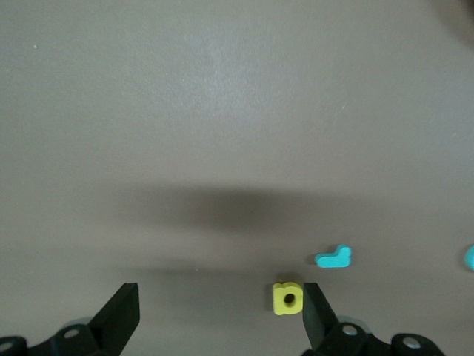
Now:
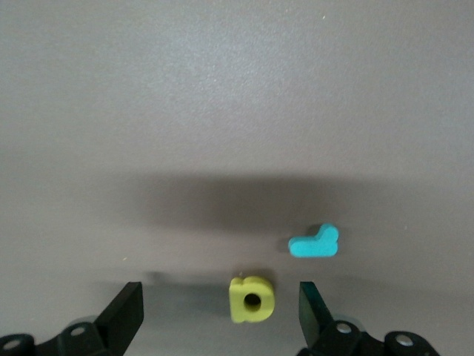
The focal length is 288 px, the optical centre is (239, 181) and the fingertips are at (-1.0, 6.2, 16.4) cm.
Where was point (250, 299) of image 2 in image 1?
[287, 298]
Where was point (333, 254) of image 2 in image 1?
[347, 266]
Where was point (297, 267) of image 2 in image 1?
[320, 275]
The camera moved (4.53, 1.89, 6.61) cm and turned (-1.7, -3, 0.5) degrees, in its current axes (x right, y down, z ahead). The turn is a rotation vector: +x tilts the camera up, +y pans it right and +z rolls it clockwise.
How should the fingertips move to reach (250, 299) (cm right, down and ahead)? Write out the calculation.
In image 1: (287, 298)
Lens distortion: small
With the camera's turn undone = (287, 298) rotated by (1.7, 3, -0.5) degrees = (303, 289)
Shift in x = 303 - 250 = 53 px
Pixels from centre = 303 - 239 = 64 px
Depth = (focal length * move right - pixels from centre * move ahead) / shift = (288 * 4.53 - 64 * 6.61) / 53 = (1304.64 - 423.04) / 53 = 881.6 / 53 = 16.6 cm
Right of the camera = (x - centre x) * depth / focal length = (250 - 239) * 16.6 / 288 = 0.6 cm
Down from the camera = (y - centre y) * depth / focal length = (299 - 181) * 16.6 / 288 = 6.8 cm
Offset = (right, down, depth) - fingertips = (0.6, 6.8, 16.6) - (-1.0, 6.2, 16.4) = (1.6, 0.6, 0.2) cm
Would closing now pinch that exact spot? yes
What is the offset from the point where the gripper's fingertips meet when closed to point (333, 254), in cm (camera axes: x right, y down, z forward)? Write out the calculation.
In image 1: (347, 266)
Lens distortion: small
With the camera's turn undone = (347, 266) rotated by (1.7, 3, -0.5) degrees = (364, 257)
Shift in x = 364 - 333 = 31 px
Pixels from centre = 364 - 239 = 125 px
Depth = (focal length * move right - pixels from centre * move ahead) / shift = (288 * 4.53 - 125 * 6.61) / 31 = (1304.64 - 826.25) / 31 = 478.39 / 31 = 15.4 cm
Right of the camera = (x - centre x) * depth / focal length = (333 - 239) * 15.4 / 288 = 5.0 cm
Down from the camera = (y - centre y) * depth / focal length = (254 - 181) * 15.4 / 288 = 3.9 cm
Offset = (right, down, depth) - fingertips = (5.0, 3.9, 15.4) - (-1.0, 6.2, 16.4) = (6.0, -2.3, -1.0) cm
Would closing now pinch that exact spot? no
